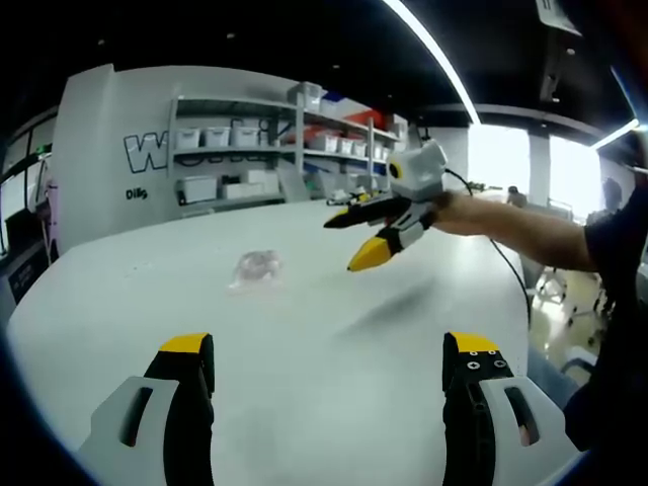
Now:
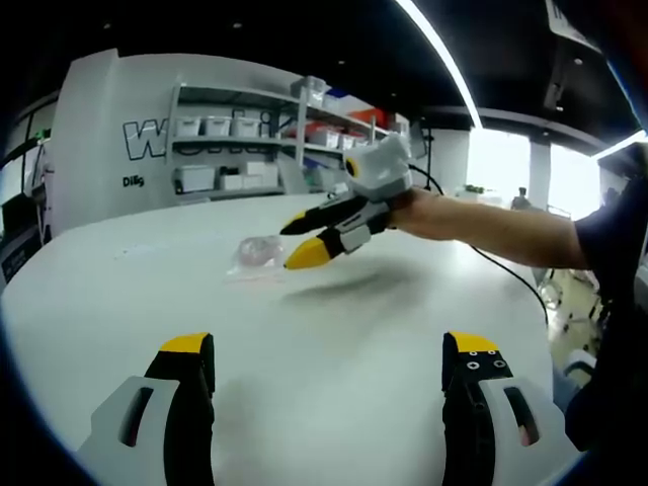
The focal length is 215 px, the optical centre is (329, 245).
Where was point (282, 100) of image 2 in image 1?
[280, 107]
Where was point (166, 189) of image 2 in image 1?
[169, 201]
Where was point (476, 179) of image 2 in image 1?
[476, 176]
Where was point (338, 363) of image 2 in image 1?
[323, 365]
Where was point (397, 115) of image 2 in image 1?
[395, 116]
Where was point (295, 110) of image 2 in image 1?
[292, 117]
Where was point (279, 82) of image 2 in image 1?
[276, 89]
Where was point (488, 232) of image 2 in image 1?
moved
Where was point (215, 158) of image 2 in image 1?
[216, 168]
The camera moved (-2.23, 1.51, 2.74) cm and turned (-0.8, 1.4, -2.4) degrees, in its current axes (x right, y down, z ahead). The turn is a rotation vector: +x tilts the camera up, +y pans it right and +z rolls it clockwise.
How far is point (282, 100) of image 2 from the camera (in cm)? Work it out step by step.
In image 1: (280, 107)
Lens distortion: too large to triangulate
Depth ≈ 198.0 cm
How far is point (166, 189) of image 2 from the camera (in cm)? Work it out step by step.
In image 1: (169, 201)
Lens distortion: too large to triangulate
Depth ≈ 173.8 cm
